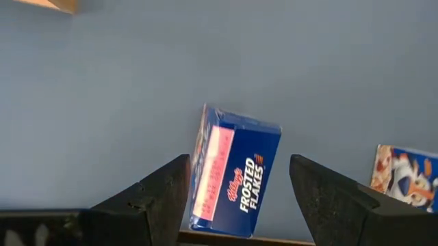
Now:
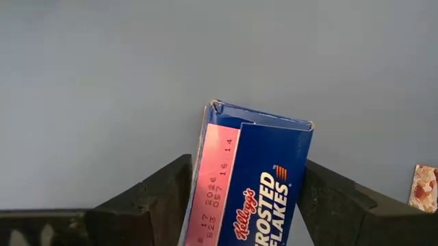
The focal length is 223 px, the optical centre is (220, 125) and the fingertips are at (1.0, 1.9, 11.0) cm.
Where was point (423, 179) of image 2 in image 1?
[382, 156]
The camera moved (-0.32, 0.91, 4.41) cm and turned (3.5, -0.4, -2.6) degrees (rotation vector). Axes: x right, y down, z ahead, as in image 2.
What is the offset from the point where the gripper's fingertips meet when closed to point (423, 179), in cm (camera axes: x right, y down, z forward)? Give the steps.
In image 1: (382, 156)
Lens distortion: small
With the camera's turn undone = (382, 156) rotated by (-3.5, 0.4, 2.6) degrees = (384, 178)
Disparity in x = 384 - 423 = -39 px
Pixels from centre = 384 - 220 = 164 px
Depth = (focal length * move right - pixels from centre * move ahead) / disparity = (223 * (-0.32) - 164 * 4.41) / (-39) = (-71.36 - 723.24) / (-39) = -794.6 / (-39) = 20.4 cm
Right of the camera: about 18.8 cm
Down from the camera: about 5.1 cm
Offset = (right, down, depth) - fingertips = (18.8, 5.1, 20.4) - (1.0, 1.9, 11.0) = (17.8, 3.2, 9.4) cm
If I closed now, would that point be between the fingertips? no
